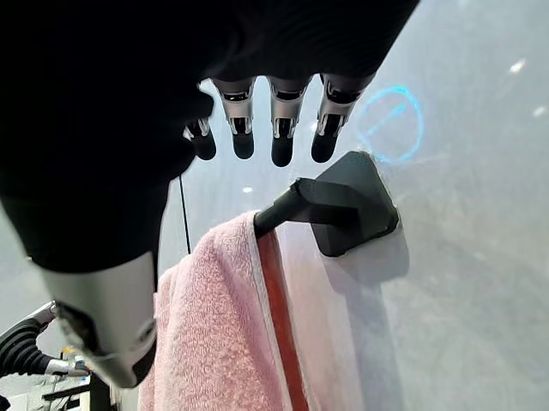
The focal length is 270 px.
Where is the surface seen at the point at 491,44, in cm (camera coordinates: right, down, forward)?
(17.8, -13.5, 20.9)

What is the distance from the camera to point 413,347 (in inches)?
8.87

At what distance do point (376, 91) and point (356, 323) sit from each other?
0.240m

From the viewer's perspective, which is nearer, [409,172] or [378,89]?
[409,172]

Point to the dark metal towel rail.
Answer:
(288, 204)

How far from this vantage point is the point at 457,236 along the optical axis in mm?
210

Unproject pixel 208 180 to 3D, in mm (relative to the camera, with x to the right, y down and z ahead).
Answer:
(-122, -86, 614)

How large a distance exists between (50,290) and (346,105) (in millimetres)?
140

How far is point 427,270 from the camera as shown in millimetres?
224

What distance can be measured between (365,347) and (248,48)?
0.271 metres

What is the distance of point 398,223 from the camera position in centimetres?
24.9

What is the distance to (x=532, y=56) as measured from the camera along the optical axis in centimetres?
18.7

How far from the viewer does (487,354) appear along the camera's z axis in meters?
0.186

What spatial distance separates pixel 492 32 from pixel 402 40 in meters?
0.081

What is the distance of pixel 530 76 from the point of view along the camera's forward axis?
0.186 metres

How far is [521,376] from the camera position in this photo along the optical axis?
0.170m

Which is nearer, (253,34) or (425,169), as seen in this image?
(253,34)

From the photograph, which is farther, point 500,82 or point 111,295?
point 500,82
